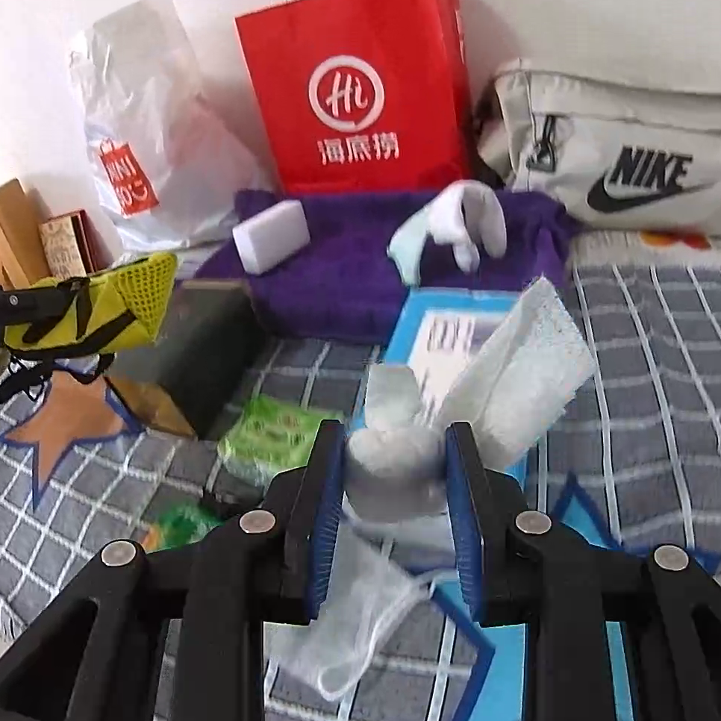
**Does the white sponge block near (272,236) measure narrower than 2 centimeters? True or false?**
False.

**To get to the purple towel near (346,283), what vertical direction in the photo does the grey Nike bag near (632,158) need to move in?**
Down.

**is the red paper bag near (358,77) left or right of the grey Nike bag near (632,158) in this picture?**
Left.

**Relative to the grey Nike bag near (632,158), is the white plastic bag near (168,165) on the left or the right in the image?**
Left.

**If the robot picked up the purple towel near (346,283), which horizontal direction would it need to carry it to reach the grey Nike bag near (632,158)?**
Right.

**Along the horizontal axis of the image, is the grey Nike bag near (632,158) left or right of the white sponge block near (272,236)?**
Right.

